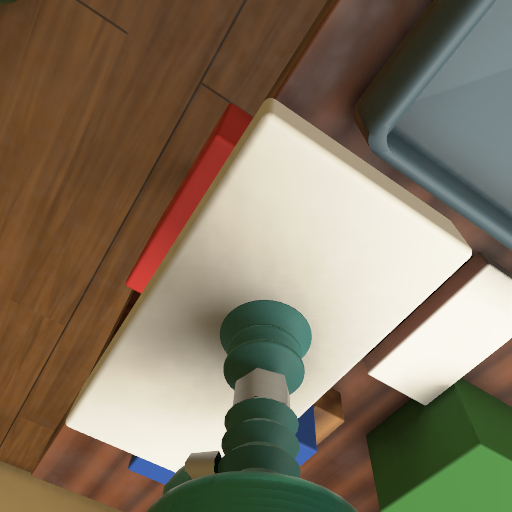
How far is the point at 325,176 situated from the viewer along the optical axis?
98 mm

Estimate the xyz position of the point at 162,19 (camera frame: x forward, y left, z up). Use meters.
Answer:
(0.938, 0.196, 0.496)

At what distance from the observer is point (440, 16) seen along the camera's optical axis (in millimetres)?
203

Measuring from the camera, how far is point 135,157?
3.587ft

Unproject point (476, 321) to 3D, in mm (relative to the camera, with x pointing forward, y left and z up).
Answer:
(309, -152, -45)

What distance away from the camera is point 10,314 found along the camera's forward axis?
1.366 m

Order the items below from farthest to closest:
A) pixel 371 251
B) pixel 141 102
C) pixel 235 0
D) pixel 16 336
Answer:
pixel 16 336 → pixel 141 102 → pixel 235 0 → pixel 371 251

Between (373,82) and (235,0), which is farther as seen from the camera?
(235,0)

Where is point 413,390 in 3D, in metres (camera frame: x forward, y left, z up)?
(0.345, -0.121, -0.104)

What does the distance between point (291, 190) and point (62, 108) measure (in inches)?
43.24

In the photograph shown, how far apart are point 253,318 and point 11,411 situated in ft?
5.899

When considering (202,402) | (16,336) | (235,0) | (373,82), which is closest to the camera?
(202,402)

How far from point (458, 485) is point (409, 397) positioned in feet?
0.241

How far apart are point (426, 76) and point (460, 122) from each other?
75 millimetres

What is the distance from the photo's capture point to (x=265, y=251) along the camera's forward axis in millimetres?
108

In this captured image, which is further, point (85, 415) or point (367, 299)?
point (85, 415)

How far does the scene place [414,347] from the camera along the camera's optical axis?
323 millimetres

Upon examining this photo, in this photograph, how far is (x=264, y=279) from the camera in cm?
11.2

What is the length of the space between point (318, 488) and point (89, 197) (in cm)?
118.7

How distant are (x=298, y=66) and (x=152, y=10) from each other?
828 mm

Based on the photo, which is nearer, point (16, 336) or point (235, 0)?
point (235, 0)

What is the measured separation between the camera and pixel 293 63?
25.9 centimetres

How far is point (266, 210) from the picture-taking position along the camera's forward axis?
102 mm
